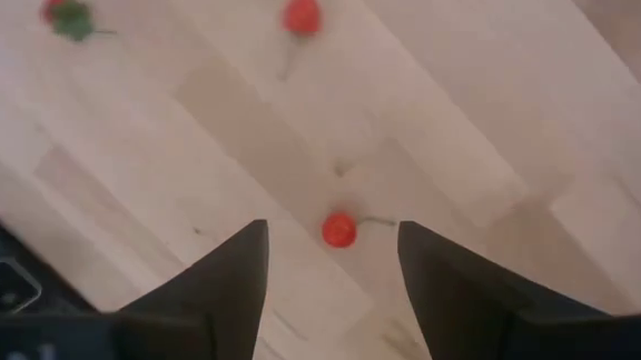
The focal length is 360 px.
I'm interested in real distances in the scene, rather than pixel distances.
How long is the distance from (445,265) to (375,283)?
21.5 cm

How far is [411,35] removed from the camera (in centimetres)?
24.3

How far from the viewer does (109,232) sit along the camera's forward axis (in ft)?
0.952

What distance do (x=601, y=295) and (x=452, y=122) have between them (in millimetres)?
172

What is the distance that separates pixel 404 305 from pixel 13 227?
33.2 centimetres

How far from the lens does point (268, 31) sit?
0.815ft

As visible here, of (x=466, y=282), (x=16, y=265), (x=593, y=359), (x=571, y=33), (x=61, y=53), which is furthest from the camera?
(x=16, y=265)

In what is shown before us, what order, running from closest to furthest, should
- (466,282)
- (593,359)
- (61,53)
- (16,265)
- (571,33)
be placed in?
(593,359), (466,282), (571,33), (61,53), (16,265)

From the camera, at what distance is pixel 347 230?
0.838ft

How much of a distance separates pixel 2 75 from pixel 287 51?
8.77 inches

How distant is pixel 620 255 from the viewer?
0.866ft

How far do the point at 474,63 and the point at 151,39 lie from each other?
22.6 cm

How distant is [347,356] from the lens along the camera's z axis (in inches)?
11.73

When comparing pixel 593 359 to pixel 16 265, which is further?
pixel 16 265

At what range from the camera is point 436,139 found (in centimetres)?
25.6

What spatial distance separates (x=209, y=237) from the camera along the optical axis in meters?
0.284

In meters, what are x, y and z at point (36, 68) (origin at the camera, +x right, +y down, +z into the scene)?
(-0.216, -0.085, 0.265)

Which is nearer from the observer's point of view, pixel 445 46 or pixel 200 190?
pixel 445 46

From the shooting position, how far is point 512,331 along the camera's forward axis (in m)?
0.057

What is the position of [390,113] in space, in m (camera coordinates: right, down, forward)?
(0.049, -0.046, 0.254)

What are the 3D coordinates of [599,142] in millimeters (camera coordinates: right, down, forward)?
(190, -25, 249)

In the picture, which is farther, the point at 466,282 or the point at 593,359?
the point at 466,282

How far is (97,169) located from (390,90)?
0.764 feet
